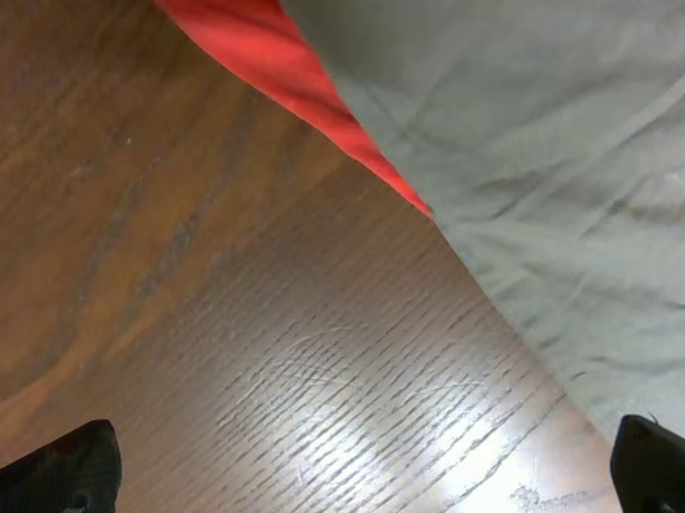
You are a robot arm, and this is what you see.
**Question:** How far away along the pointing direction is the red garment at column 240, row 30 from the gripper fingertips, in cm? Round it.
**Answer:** 13 cm

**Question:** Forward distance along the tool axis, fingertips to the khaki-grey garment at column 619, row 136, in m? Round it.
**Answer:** 0.13 m

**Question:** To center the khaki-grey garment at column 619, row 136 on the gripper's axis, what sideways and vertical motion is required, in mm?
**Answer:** right: 99 mm; up: 40 mm

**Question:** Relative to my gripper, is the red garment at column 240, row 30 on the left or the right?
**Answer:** left

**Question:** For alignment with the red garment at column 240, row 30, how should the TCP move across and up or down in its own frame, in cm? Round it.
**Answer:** left: 5 cm; up: 8 cm

